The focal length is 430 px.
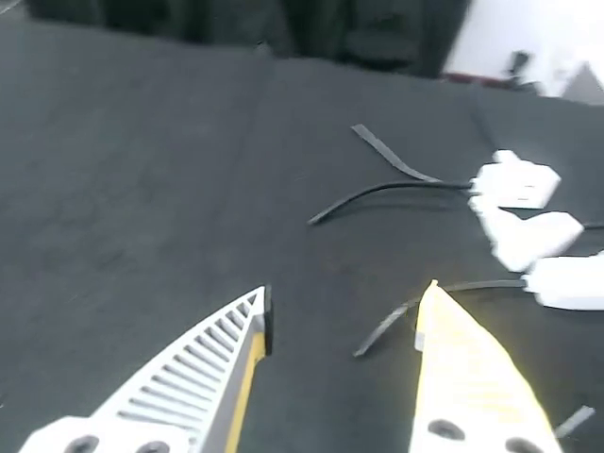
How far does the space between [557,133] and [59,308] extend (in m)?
0.416

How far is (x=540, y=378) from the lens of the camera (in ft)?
0.794

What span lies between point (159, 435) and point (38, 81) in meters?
0.388

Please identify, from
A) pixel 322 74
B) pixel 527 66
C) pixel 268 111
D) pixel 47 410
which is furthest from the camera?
pixel 527 66

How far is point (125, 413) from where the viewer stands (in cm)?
8.1

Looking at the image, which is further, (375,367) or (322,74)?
(322,74)

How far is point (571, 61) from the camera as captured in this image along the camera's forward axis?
103.3cm

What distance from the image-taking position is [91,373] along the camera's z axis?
0.224 m

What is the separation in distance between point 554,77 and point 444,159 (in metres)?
0.947

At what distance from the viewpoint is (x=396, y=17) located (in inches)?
19.45

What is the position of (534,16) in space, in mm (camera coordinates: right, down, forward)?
(577, -488, 1018)

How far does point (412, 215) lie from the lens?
0.311 m

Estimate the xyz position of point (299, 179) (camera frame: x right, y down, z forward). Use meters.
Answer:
(0.006, -0.032, 0.324)

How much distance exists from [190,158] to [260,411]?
0.191 m

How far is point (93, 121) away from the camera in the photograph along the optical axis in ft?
1.129

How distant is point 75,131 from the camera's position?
1.100 ft

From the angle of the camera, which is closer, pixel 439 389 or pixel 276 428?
pixel 439 389

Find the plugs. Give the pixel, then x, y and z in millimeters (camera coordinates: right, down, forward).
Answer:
(529, 236), at (152, 9, 275)
